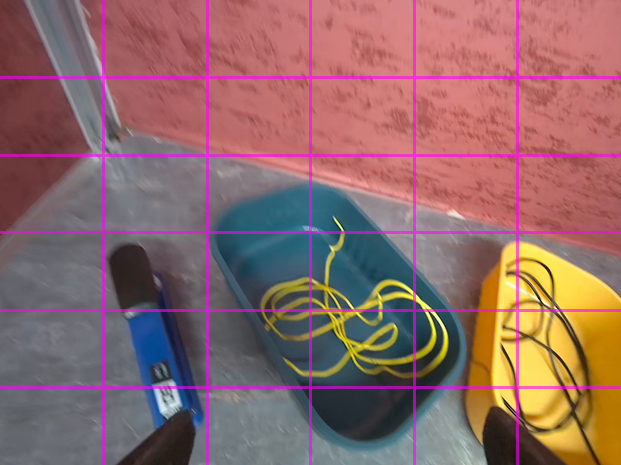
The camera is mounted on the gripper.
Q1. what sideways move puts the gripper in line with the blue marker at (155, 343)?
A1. 0.138 meters left.

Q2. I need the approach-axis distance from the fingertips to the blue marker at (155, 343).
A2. 0.114 meters.

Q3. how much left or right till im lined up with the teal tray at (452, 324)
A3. 0.110 meters right.

